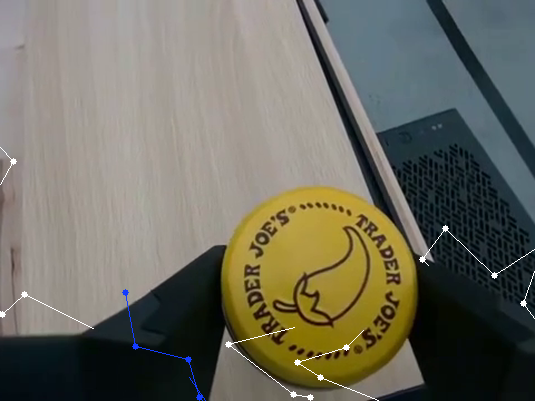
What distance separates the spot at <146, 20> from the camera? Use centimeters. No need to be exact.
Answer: 27 centimetres.
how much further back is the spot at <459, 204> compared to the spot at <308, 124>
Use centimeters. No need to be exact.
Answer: 33 centimetres.
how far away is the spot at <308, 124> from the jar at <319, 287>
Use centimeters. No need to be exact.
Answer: 17 centimetres.
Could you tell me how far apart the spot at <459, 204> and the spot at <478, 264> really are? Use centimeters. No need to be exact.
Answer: 10 centimetres.
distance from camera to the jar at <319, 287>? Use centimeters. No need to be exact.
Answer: 8 centimetres.
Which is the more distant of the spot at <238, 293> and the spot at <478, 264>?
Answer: The spot at <478, 264>.
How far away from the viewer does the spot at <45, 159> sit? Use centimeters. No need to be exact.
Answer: 22 centimetres.
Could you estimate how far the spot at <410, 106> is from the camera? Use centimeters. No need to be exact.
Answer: 137 centimetres.
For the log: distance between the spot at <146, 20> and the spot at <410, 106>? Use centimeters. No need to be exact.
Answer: 129 centimetres.
